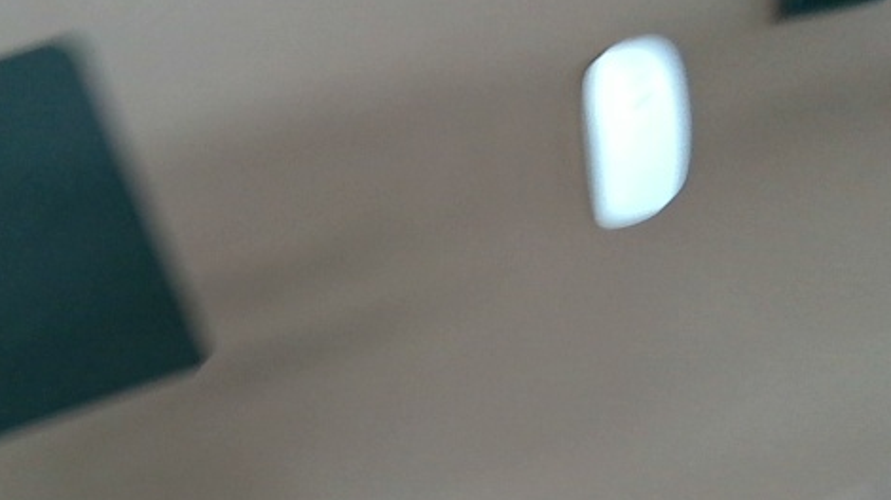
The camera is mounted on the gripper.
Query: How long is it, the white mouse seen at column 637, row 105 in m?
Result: 0.118
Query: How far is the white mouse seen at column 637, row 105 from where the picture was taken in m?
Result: 0.463
